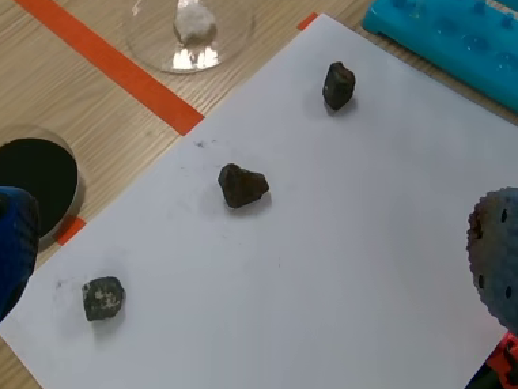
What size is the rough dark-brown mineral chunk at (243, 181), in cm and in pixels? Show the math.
Actual span: about 2.5 cm
Endpoints: (221, 190), (262, 174)
Apparent span = sqrt((262 - 221)^2 + (190 - 174)^2) = 44 px
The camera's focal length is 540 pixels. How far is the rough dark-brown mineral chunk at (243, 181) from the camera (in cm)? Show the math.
Depth = focal length * actual span / apparent span = 540 * 2.5 / 44 = 30.7 cm
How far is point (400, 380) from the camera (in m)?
0.263
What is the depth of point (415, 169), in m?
0.314
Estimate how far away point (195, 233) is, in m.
0.309
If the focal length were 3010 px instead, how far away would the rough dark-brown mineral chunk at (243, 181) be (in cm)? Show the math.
Depth = focal length * actual span / apparent span = 3010 * 2.5 / 44 = 171.0 cm
